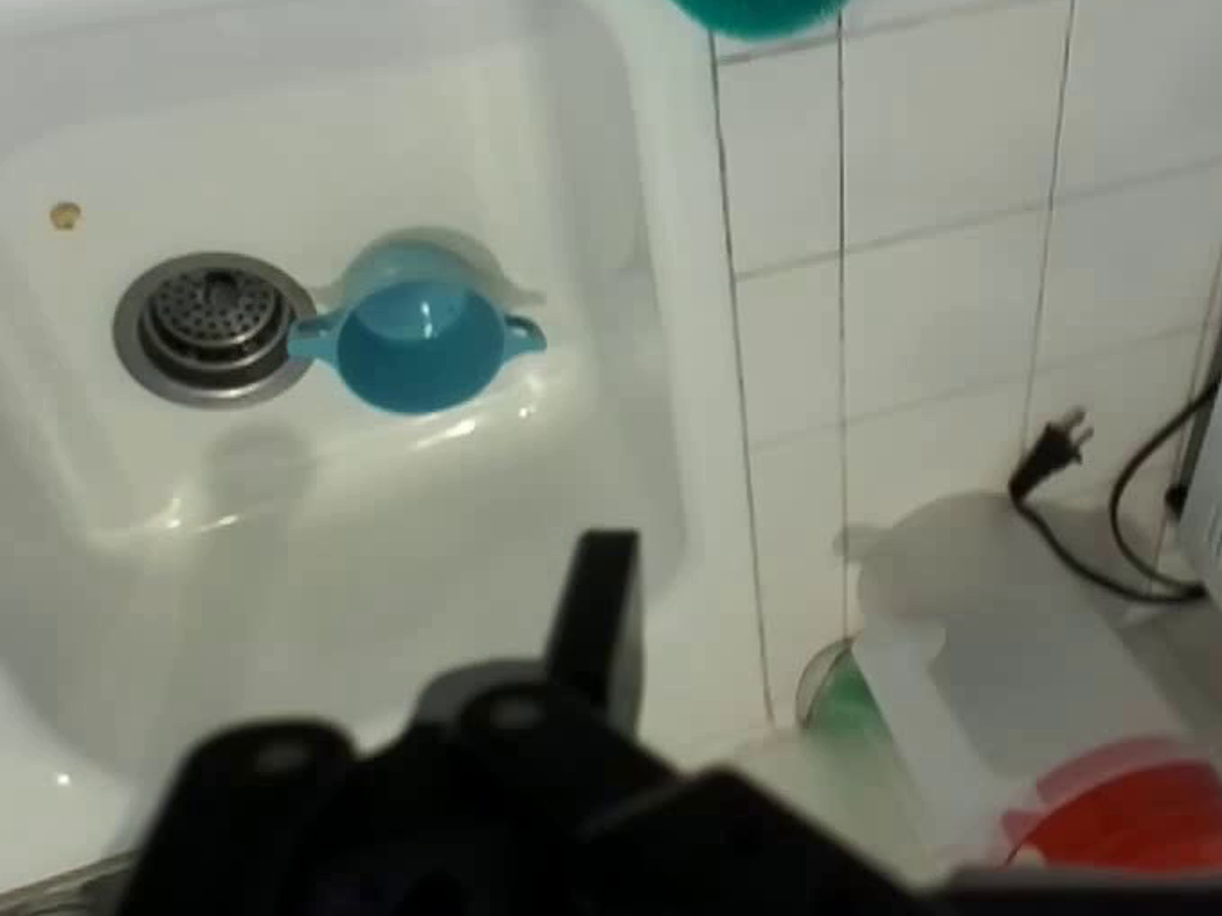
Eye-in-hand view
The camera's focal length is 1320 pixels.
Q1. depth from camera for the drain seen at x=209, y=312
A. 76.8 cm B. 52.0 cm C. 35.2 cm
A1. A

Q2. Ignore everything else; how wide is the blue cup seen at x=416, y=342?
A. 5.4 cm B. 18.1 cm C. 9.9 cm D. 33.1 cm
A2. C

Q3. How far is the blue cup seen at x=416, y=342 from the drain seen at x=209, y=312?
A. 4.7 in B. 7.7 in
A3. A

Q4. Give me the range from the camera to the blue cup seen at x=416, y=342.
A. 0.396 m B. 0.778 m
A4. B

